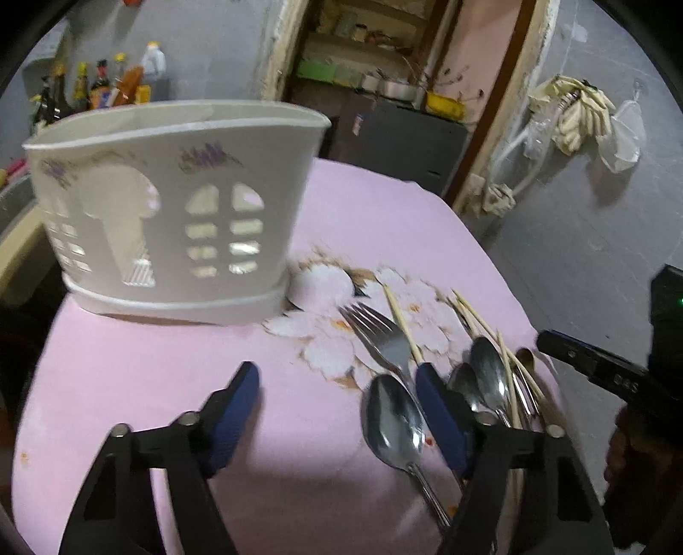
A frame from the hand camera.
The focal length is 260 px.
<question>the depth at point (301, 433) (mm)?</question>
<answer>127 millimetres.</answer>
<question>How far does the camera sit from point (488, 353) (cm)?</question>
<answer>16.9 centimetres.</answer>
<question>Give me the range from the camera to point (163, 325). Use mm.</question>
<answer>147 millimetres.</answer>
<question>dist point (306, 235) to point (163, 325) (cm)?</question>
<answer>15.4 centimetres.</answer>
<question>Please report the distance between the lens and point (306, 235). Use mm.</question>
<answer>248 millimetres.</answer>
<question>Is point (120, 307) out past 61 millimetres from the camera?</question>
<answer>Yes.</answer>
